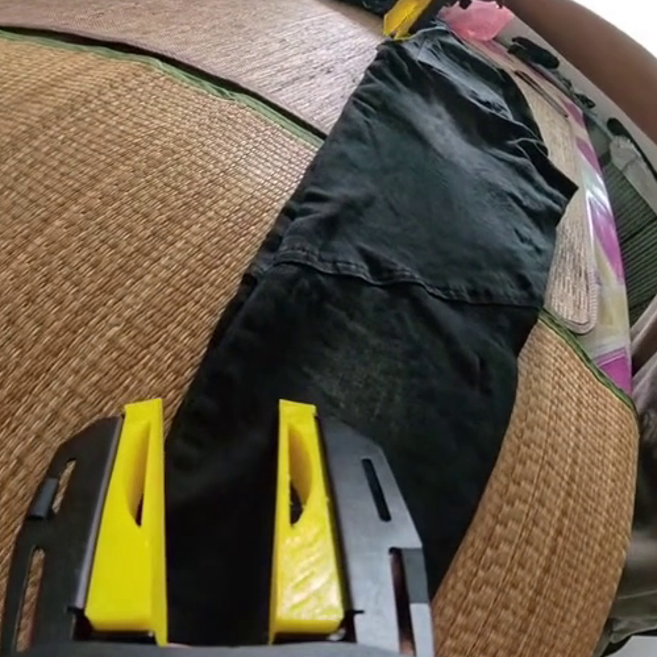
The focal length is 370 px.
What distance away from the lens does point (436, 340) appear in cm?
26.9

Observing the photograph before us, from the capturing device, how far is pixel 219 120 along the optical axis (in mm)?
302

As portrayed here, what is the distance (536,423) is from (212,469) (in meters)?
0.270

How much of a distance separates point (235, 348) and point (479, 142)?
0.470 meters

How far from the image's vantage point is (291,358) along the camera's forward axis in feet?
0.719

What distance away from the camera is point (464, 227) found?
1.161ft

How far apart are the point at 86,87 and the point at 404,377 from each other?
0.389 meters

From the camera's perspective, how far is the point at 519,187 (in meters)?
0.458

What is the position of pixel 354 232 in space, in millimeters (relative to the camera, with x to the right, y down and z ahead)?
(22, -74, 287)

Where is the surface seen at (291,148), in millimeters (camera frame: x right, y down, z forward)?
(-25, -162, 317)

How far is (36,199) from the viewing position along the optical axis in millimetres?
202

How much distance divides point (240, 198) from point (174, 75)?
201 millimetres

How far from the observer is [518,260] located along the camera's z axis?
0.365 meters

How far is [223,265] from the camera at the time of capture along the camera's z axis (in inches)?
9.13

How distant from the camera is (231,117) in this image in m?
0.310

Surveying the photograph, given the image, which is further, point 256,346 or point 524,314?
point 524,314

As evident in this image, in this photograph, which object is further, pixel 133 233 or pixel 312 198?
pixel 312 198

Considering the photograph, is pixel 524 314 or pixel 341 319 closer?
pixel 341 319

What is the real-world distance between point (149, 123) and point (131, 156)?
51 millimetres

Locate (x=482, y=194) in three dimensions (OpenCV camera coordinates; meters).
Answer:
(0.182, -0.156, 0.411)

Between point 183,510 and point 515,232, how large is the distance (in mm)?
422
